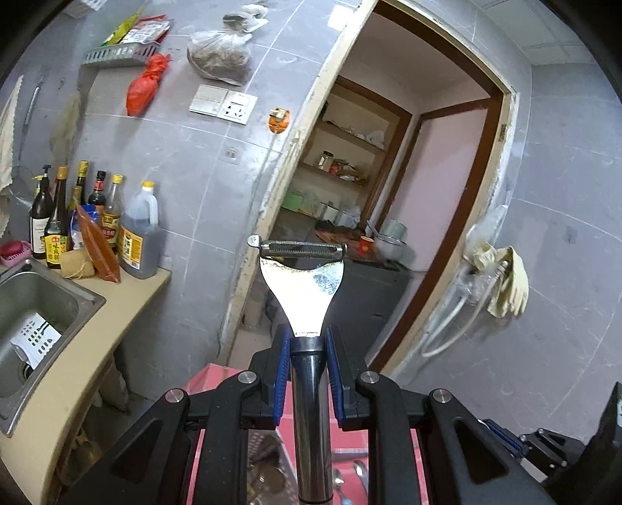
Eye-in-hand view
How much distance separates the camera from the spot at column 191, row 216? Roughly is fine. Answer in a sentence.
The camera sees the spot at column 191, row 216 at a depth of 59 centimetres.

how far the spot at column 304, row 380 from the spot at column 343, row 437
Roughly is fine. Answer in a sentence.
A string stretched from the spot at column 304, row 380 to the spot at column 343, row 437 would measure 36 centimetres.

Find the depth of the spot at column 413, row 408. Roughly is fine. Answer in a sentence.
From the lens, the spot at column 413, row 408 is about 7 centimetres away.

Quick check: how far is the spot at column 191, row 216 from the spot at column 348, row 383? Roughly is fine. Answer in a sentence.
The spot at column 191, row 216 and the spot at column 348, row 383 are 64 centimetres apart.

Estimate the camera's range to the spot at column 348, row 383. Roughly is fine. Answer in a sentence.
From the lens, the spot at column 348, row 383 is about 8 centimetres away.

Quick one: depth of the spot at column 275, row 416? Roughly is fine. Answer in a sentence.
The photo places the spot at column 275, row 416 at a depth of 7 centimetres.

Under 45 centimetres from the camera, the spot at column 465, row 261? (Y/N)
N

